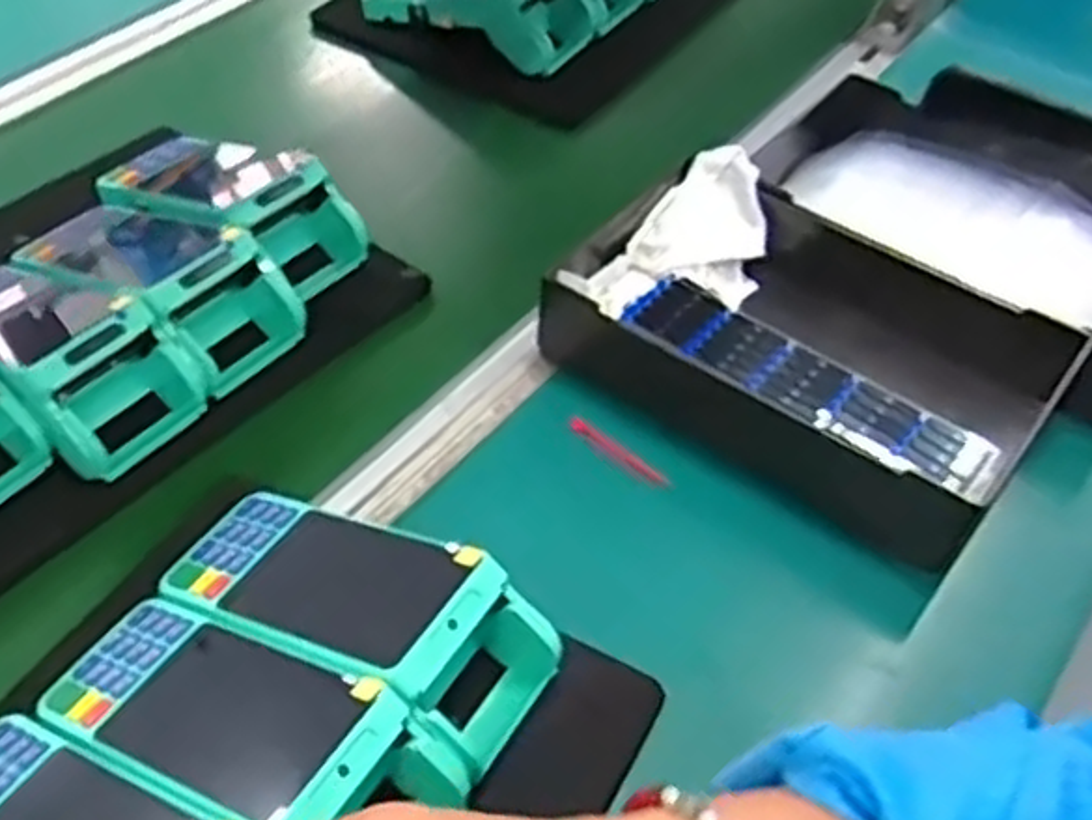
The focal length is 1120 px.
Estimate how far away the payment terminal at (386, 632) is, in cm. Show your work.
Endpoints: (225, 512), (537, 698)
Physical size ≈ 16.0 cm
Size in the image = √((537 − 225)² + (698 − 512)²) = 363 px
Distance from the camera = focal length × physical size / size in the image = 1120 × 16.0 / 363 = 49.4 cm
